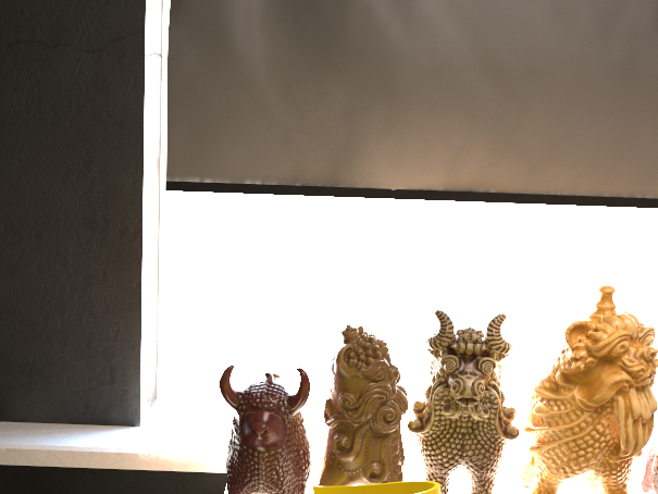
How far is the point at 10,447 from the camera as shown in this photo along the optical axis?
2.84 metres

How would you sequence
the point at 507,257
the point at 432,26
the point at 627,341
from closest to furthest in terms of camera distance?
the point at 627,341 < the point at 432,26 < the point at 507,257

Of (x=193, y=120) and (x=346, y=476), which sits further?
(x=193, y=120)

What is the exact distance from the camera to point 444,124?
284 cm

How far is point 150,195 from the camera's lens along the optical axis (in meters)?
3.02

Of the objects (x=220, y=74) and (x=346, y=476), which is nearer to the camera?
(x=346, y=476)

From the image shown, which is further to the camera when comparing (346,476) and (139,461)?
(139,461)

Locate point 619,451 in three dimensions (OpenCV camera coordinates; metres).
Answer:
(0.69, 0.48, 2.31)

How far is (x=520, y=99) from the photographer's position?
2.84 m

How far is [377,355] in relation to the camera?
7.56 ft

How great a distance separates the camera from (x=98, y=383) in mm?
3001

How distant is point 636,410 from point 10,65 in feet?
6.52

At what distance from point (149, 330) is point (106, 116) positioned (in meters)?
0.70

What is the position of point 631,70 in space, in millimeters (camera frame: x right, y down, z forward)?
(894, -522, 2818)

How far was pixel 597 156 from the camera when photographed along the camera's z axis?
2871 millimetres

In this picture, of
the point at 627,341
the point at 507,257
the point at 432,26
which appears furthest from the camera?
the point at 507,257

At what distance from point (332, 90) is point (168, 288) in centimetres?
91

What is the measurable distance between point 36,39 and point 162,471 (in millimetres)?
1377

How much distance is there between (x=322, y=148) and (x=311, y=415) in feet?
2.94

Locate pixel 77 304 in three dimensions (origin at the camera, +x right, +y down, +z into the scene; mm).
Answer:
(-769, 173, 2959)

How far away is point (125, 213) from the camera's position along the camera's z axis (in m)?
2.91

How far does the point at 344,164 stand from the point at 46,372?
3.68 ft

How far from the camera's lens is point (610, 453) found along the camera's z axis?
7.63ft
